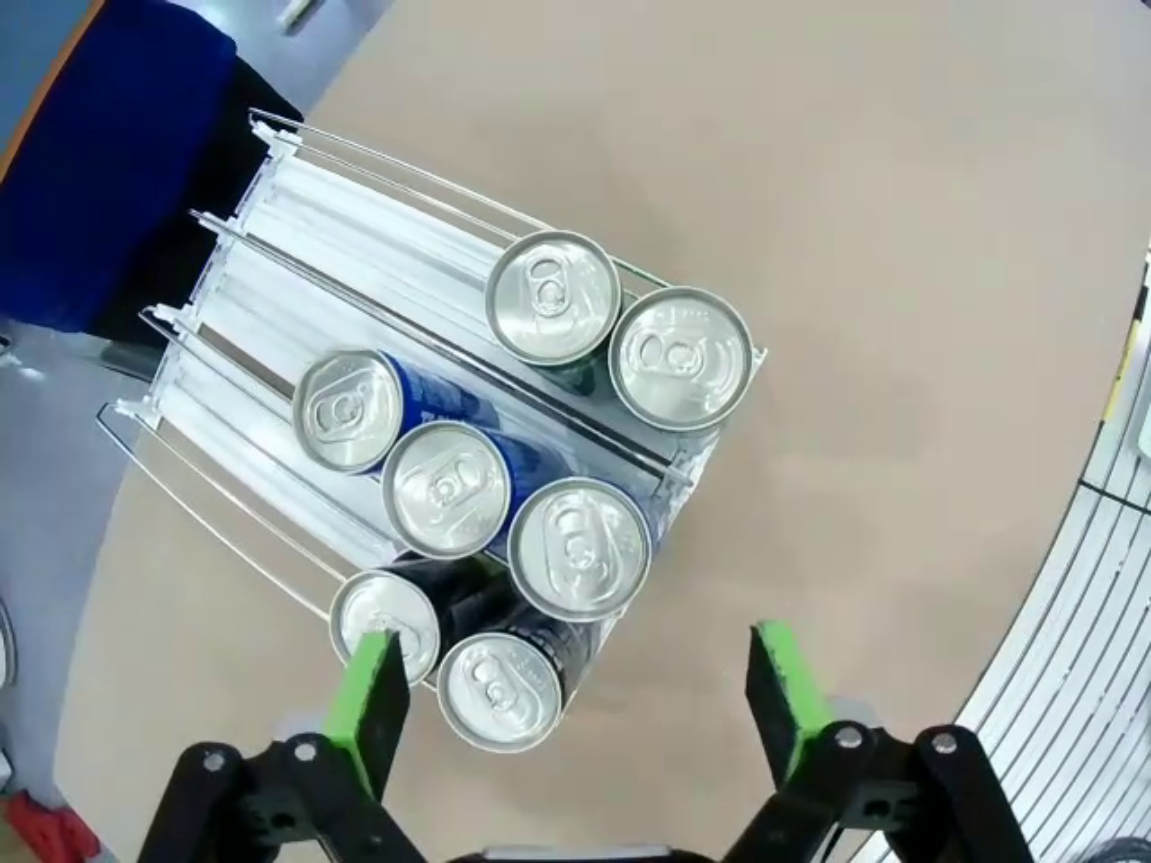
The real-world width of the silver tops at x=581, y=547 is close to 5.0 cm.
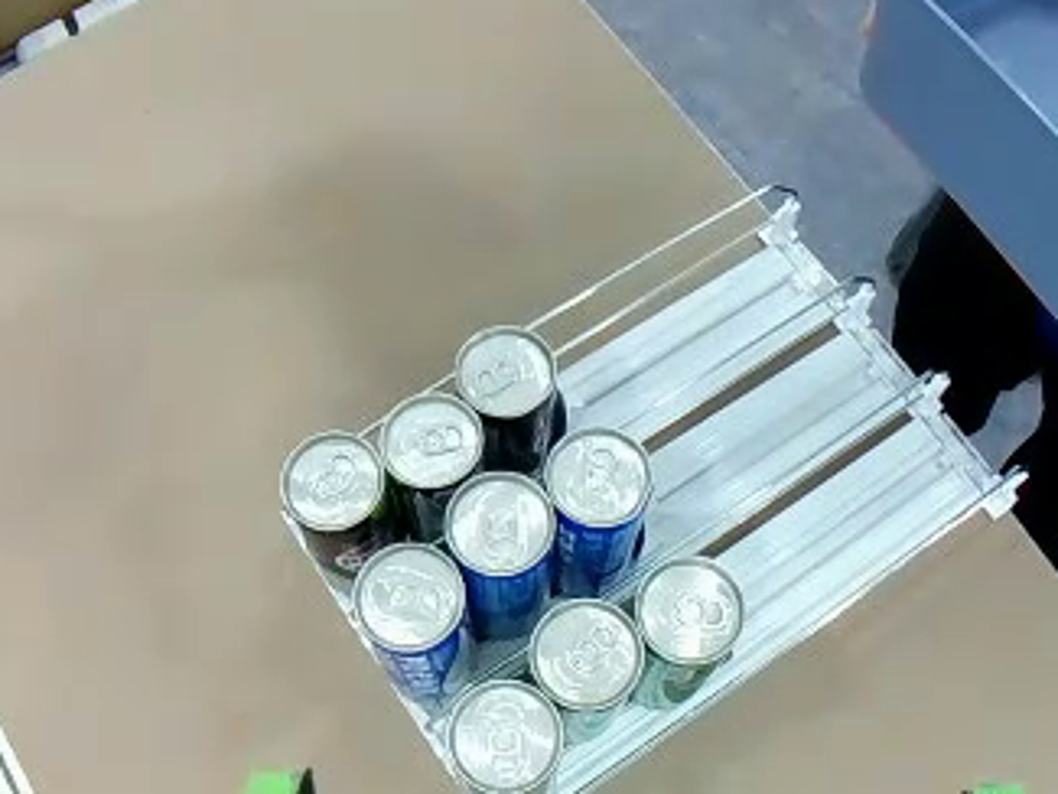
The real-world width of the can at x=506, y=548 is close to 4.5 cm.
